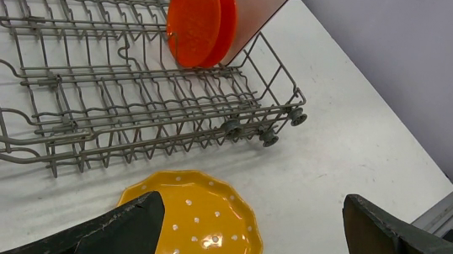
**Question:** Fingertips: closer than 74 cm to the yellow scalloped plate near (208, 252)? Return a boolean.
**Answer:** true

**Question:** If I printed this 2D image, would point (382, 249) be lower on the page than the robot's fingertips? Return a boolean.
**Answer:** True.

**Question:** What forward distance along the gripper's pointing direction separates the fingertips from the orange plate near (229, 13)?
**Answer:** The orange plate near (229, 13): 16.9 in.

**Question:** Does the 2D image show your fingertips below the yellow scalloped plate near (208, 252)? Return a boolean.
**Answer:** False.

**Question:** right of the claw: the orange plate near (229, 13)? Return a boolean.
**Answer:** false

